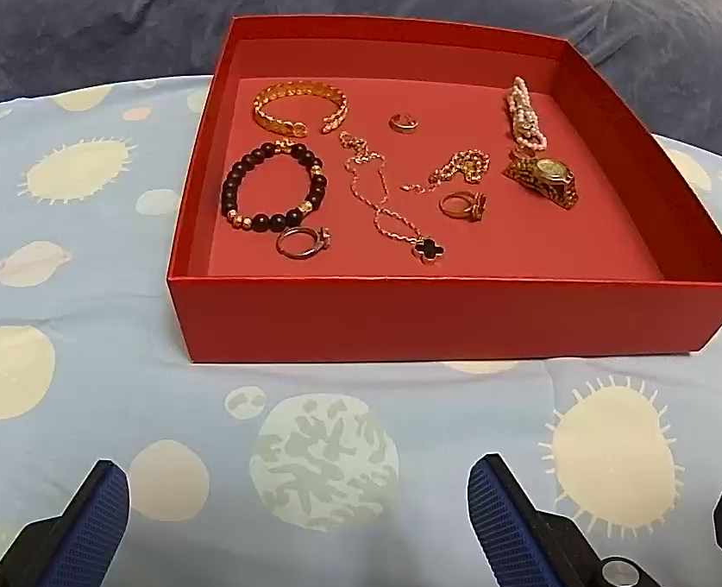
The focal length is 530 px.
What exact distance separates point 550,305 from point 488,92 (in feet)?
0.764

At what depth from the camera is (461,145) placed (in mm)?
318

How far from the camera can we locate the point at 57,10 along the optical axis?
24.70 inches

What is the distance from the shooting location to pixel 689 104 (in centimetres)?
74.9

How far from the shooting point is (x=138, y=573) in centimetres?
14.6

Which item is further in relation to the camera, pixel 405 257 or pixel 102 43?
pixel 102 43

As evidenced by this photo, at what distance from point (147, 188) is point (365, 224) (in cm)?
11.7

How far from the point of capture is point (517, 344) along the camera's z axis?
0.679ft

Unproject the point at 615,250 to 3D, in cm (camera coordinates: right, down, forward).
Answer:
(14.1, -2.5, 27.1)

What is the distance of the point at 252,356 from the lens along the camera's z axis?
199 mm

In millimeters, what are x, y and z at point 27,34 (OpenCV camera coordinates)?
(-498, -414, 638)

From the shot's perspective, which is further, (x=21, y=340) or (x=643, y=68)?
(x=643, y=68)

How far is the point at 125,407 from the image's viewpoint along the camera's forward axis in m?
0.184

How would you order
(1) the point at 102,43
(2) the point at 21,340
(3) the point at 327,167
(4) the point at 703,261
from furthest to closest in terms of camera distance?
(1) the point at 102,43
(3) the point at 327,167
(4) the point at 703,261
(2) the point at 21,340

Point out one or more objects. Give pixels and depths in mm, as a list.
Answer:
- red tray (458, 325): 194 mm

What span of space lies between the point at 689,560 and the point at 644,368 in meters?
0.090

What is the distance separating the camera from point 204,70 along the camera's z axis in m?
0.712

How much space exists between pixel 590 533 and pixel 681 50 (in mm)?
858
